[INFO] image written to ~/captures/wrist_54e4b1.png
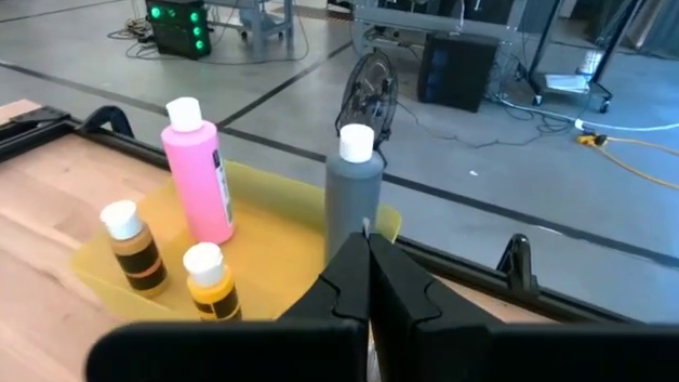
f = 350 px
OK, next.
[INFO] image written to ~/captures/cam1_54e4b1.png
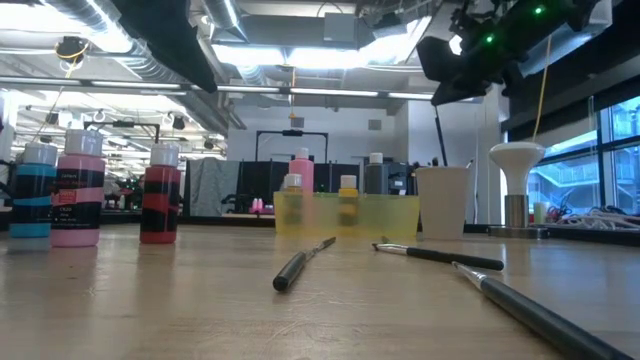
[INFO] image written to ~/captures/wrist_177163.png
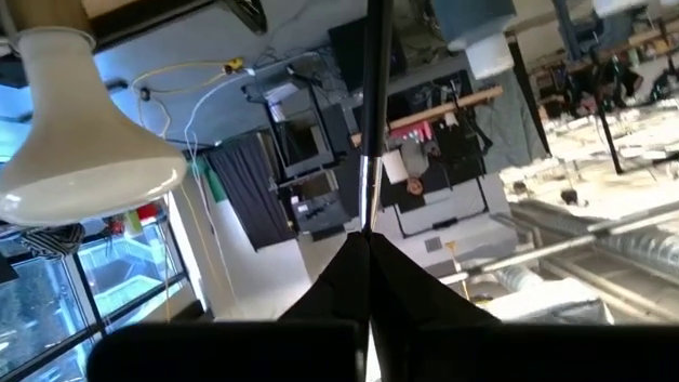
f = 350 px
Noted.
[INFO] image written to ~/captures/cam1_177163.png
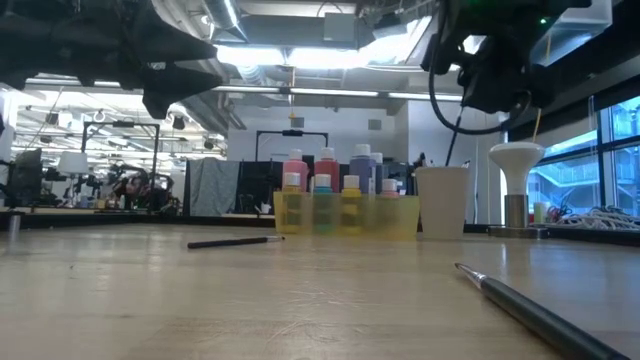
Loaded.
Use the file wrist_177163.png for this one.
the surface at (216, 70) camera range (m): 2.55
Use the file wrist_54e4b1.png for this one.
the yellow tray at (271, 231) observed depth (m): 0.42
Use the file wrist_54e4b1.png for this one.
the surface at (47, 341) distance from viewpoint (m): 0.30
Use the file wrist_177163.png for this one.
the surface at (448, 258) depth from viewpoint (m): 3.58
